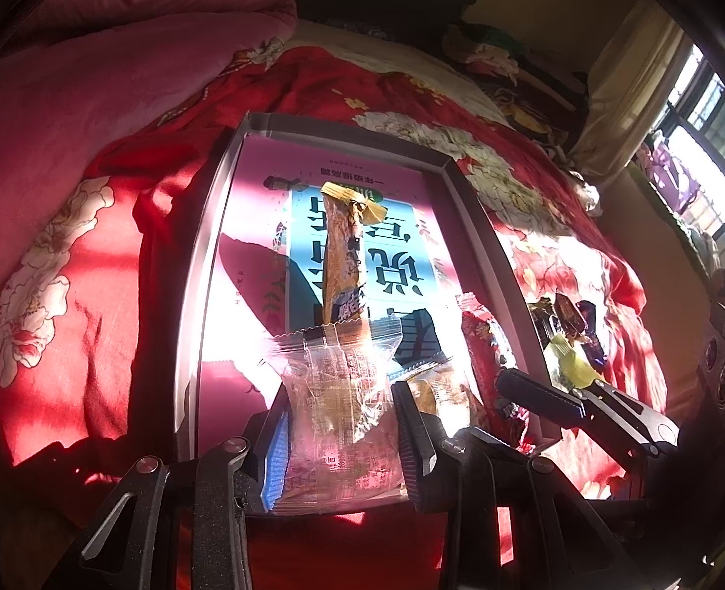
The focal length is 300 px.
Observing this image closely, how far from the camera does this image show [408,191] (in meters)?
0.284

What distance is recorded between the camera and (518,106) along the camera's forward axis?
1291 millimetres

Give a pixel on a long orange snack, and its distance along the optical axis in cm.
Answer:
(344, 254), 15.9 cm

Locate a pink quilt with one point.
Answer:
[110, 98]

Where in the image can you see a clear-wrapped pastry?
[334, 406]

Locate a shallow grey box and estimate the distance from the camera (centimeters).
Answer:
(476, 210), 27.2 centimeters

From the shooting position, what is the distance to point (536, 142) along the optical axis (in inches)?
53.11

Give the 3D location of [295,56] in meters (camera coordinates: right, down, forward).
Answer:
(-0.119, -0.460, 0.435)

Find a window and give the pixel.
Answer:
(706, 137)

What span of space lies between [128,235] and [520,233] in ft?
1.286

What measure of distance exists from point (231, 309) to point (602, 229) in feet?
6.175

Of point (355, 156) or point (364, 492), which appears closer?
point (364, 492)

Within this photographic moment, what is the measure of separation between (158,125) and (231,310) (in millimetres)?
243

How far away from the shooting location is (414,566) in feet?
0.385

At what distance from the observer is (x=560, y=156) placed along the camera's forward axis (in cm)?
130.3

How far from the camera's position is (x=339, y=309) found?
0.158 meters

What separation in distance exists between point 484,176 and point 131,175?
419 millimetres

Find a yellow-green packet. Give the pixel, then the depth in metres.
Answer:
(574, 367), 0.208 metres

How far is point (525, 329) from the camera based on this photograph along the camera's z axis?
8.18 inches

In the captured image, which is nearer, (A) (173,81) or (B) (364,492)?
(B) (364,492)

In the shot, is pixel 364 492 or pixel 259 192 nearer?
pixel 364 492

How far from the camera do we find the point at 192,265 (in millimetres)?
137

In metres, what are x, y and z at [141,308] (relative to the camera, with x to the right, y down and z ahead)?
(-0.130, 0.007, 0.143)
